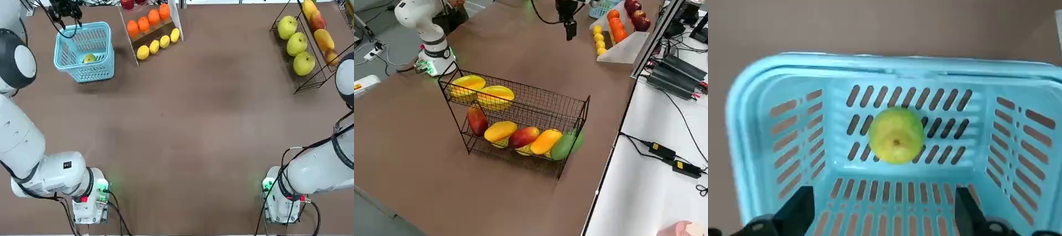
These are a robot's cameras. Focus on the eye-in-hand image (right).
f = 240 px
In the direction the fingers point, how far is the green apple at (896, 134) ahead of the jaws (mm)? 172 millimetres
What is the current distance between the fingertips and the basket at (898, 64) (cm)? 9.6 centimetres
